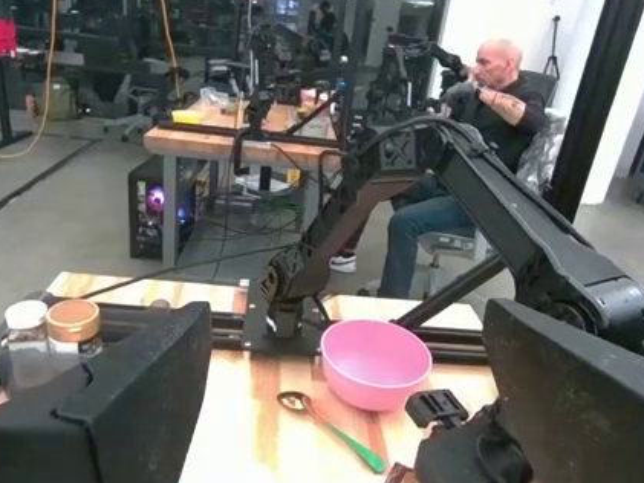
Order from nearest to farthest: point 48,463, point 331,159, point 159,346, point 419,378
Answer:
point 48,463 < point 159,346 < point 419,378 < point 331,159

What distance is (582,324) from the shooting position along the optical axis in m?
0.321

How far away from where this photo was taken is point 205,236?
2.824 m

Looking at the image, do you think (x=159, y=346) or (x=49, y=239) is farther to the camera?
(x=49, y=239)

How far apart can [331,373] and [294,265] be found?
154 mm

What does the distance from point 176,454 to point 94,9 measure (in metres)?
5.188

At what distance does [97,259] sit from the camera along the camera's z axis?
2755 mm

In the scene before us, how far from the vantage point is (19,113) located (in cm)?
489.8

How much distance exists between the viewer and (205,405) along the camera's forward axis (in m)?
0.638

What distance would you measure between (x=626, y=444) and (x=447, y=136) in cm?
39.4

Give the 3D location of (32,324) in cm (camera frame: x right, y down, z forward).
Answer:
(-34.3, 9.9, 57.6)

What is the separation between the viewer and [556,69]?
4.560m

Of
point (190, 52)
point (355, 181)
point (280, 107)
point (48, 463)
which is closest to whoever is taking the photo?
point (48, 463)

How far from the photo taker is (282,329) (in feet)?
2.460

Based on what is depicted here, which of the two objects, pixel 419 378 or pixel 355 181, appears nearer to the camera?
pixel 355 181

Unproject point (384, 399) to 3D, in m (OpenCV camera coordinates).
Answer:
(0.079, 0.199, 0.625)

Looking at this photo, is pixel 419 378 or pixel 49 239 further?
pixel 49 239

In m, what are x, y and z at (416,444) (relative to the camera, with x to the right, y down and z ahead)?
(0.118, 0.253, 0.620)

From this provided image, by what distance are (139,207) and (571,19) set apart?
4169mm

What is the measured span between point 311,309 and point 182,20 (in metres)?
4.395

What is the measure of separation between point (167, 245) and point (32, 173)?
232.7 cm

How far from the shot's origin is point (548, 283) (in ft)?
1.129

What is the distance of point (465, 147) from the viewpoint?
431mm
